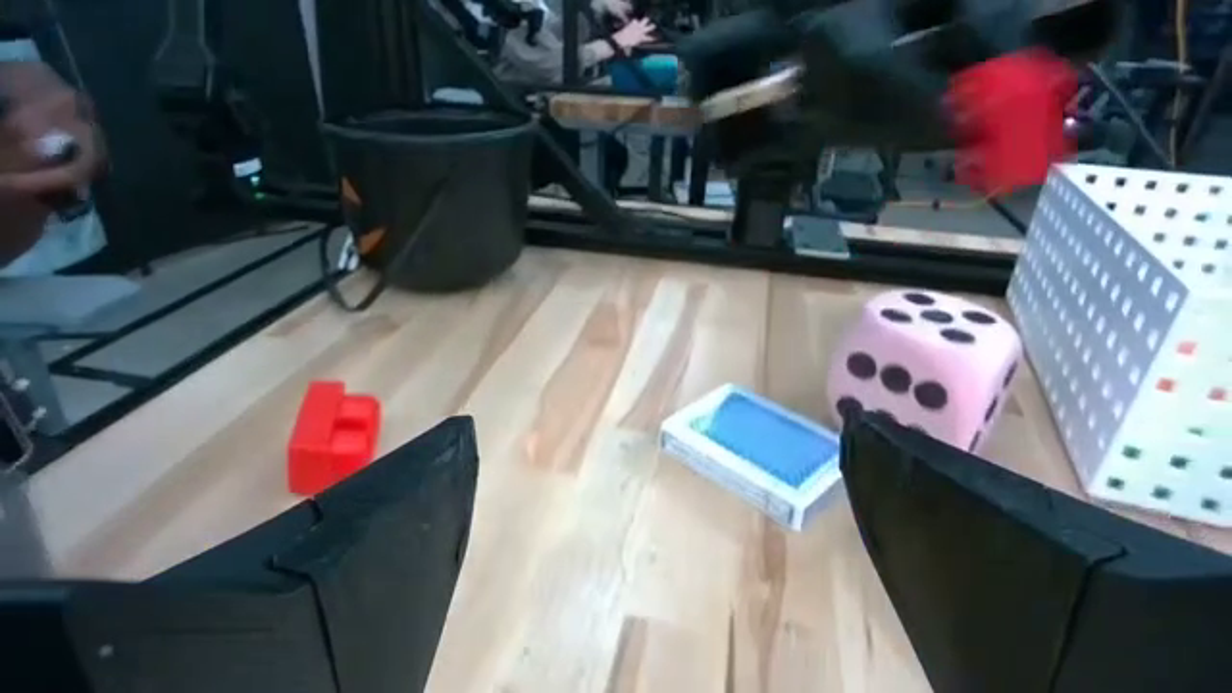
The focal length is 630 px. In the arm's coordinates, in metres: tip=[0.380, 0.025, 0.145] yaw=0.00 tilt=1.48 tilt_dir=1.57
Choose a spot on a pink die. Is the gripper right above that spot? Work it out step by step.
Pink die: pixel (924, 376)
Going straight down, the gripper lands: below the picture
Error right in the picture ≈ 0.149 m
Error up in the picture ≈ 0.189 m
Picture right, in the arm's axes = (cos(yaw), sin(yaw)) = (cos(0.00), sin(0.00)) = (1.000, 0.000)
Picture up, in the arm's axes = (-sin(yaw), cos(yaw)) = (0.000, 1.000)
Move = error right * picture right + error up * picture up = 0.149 * (1.000, 0.000) + 0.189 * (0.000, 1.000) = (0.149, 0.189) m
Target = tip + move = (0.380, 0.025) + (0.149, 0.189) = (0.529, 0.214) m
Length of the move = sqrt(0.149^2 + 0.189^2) = 0.241 m
Lined up (within 0.02 m)? 0.241 >= 0.02, so no
